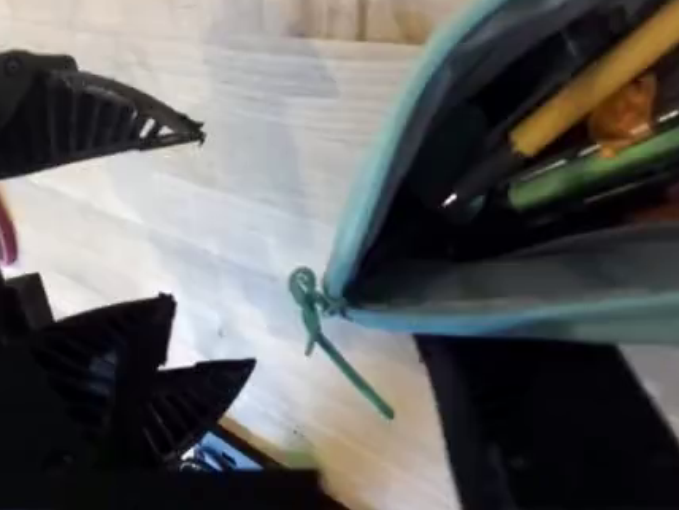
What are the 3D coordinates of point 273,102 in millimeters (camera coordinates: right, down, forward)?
(-35, -80, 303)

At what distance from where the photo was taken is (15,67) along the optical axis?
19.0cm

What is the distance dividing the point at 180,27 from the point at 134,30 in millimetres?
46

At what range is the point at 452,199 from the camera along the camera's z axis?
0.23m

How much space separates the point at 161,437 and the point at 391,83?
183 mm

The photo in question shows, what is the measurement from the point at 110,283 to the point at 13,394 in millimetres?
388

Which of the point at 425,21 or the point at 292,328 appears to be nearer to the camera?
the point at 425,21

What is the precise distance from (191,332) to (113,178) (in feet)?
0.43

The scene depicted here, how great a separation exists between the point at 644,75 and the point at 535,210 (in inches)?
2.10

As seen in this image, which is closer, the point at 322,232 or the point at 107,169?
the point at 322,232

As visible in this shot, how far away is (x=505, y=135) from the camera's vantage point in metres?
0.21

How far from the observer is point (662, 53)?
0.589 ft

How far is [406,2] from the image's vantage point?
241 mm

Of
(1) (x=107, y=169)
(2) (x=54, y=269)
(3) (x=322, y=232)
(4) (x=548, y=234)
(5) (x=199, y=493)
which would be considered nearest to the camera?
(5) (x=199, y=493)

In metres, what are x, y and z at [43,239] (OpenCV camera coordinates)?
(-0.287, -0.015, 0.541)

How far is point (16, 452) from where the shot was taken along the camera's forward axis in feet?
0.35

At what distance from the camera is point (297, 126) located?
11.77 inches

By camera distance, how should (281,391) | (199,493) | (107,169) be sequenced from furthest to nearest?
(107,169), (281,391), (199,493)

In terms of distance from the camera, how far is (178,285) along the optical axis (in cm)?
42.1

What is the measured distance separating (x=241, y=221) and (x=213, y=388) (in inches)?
5.08

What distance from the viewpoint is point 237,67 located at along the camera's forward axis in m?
0.31

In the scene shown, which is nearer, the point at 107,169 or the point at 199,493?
the point at 199,493

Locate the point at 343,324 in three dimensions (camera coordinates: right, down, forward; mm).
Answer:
(2, 39, 329)
